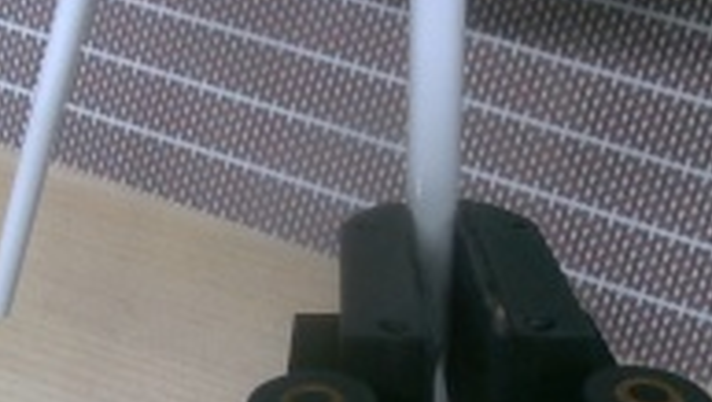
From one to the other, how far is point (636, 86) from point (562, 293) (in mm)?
85

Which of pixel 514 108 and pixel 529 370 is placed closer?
pixel 529 370

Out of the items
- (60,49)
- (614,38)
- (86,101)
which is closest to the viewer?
(60,49)

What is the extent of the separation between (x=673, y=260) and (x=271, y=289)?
0.263ft

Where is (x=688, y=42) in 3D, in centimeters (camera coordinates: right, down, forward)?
(6.2, -3.0, 15.0)

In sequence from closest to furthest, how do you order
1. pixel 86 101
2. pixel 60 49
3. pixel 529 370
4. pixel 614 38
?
pixel 529 370
pixel 60 49
pixel 614 38
pixel 86 101

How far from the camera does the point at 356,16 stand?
0.16 metres

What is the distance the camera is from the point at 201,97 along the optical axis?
0.17 meters

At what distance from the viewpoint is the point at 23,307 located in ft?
0.59

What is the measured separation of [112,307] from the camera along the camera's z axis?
0.17 meters

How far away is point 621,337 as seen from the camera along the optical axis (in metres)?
0.15

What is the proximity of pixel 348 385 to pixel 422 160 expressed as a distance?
31 mm

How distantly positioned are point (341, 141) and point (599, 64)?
52mm

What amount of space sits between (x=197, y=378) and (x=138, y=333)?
16mm

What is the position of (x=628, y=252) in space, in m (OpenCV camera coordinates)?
(0.053, 0.010, 0.154)

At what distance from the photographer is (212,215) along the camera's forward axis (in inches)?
6.68

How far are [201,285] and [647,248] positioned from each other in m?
0.09

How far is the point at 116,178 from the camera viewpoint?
0.568 feet

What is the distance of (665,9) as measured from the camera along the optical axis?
0.15 m

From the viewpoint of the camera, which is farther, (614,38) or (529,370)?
(614,38)

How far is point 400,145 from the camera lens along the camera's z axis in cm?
16.1

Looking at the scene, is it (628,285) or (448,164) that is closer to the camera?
(448,164)

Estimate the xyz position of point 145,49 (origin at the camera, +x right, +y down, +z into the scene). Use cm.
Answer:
(-4.5, -3.2, 17.1)
